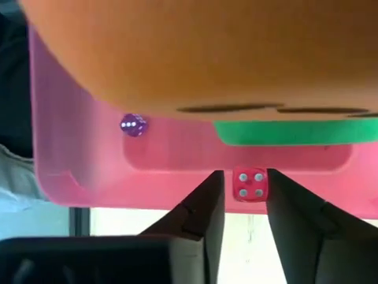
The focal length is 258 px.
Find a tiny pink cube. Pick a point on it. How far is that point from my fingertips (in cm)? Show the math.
Where the fingertips would meet: at (250, 184), depth ≈ 10.9 cm
Tiny pink cube: at (249, 184), depth ≈ 10.1 cm
Forward = object depth − fingertip depth = 10.1 − 10.9 = -0.8 cm
Right of the fingertips ≈ -0.1 cm
Down from the fingertips ≈ -0.2 cm
Straight-line distance = √(forward² + right² + down²) = √((-0.8)² + (-0.1)² + (-0.2)²) = 0.8 cm
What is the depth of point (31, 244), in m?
0.035
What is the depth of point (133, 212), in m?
0.200
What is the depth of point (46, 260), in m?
0.036
